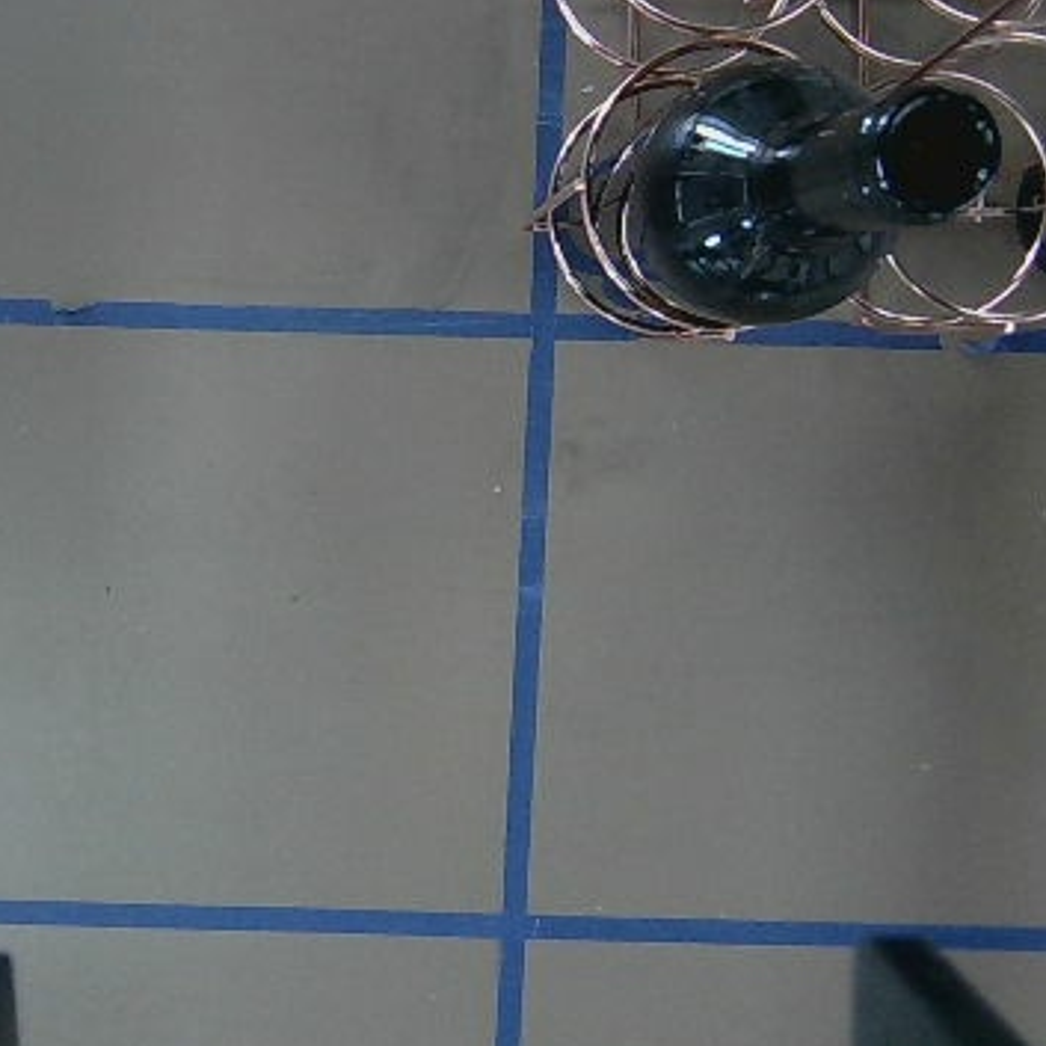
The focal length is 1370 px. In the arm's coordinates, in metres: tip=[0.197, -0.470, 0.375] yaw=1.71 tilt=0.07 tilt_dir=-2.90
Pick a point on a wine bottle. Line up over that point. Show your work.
Wine bottle: at (789, 194)
Where the gripper would land: (365, 591)
Gap right in the image ≈ 0.102 m
Gap up in the image ≈ 0.119 m
Image right, in the arm's axes = (cos(yaw), sin(yaw)) = (cos(1.71), sin(1.71)) = (-0.139, 0.990)
Image up, in the arm's axes = (-sin(yaw), cos(yaw)) = (-0.990, -0.139)
Move = gap right · image right + gap up · image up = 0.102 · (-0.139, 0.990) + 0.119 · (-0.990, -0.139) = (-0.132, 0.084) m
New position = tip + move = (0.197, -0.470) + (-0.132, 0.084) = (0.065, -0.386) m
Length of the move = √((-0.132)² + 0.084²) = 0.156 m
Already lined up (within 0.02 m)? 0.156 ≥ 0.02, so no
